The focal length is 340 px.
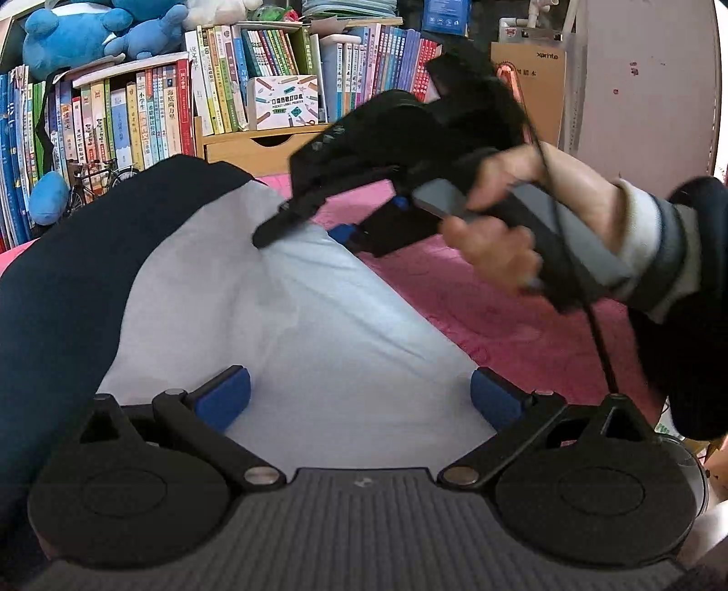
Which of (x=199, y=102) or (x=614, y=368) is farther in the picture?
(x=199, y=102)

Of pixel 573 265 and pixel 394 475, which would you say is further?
pixel 573 265

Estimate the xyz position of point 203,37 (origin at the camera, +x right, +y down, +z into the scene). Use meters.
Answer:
(-0.268, -0.430, 0.401)

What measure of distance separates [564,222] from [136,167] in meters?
0.568

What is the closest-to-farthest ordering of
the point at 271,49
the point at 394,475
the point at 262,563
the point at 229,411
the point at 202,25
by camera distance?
the point at 262,563 < the point at 394,475 < the point at 229,411 < the point at 202,25 < the point at 271,49

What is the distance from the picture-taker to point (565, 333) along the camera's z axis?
0.200 metres

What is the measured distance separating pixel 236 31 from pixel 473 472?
656mm

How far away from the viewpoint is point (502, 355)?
0.596 feet

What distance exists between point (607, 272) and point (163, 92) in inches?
23.07

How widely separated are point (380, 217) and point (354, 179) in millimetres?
56

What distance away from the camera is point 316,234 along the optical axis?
22.1 centimetres

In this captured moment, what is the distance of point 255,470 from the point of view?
0.061m

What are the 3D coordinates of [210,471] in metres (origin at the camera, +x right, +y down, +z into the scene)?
(-0.031, 0.036, 0.057)

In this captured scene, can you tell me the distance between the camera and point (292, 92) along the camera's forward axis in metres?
0.479

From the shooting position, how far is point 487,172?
0.152 meters

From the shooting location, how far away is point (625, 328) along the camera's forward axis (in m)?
0.207

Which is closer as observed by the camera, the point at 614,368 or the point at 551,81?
the point at 614,368

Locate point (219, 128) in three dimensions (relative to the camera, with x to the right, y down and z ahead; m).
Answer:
(-0.246, -0.285, 0.498)

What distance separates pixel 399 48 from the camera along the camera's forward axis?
22.34 inches

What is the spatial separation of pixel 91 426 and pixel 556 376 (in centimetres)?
21.0

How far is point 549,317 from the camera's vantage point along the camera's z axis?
0.217 m

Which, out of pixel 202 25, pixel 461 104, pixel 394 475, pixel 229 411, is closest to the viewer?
pixel 394 475

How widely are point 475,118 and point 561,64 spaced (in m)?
0.596
